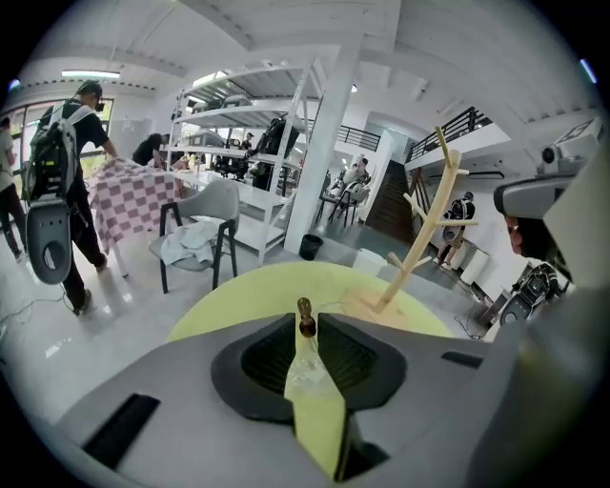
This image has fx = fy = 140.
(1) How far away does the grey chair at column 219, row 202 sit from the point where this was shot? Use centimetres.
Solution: 87.9 centimetres.
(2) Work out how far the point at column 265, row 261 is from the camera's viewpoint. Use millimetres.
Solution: 1548 millimetres.
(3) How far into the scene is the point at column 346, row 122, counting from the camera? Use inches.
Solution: 227.9 inches.
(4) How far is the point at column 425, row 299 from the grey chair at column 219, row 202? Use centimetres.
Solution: 270.2 centimetres.
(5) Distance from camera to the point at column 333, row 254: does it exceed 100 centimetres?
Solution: Yes.
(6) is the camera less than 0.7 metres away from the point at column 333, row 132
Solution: No.
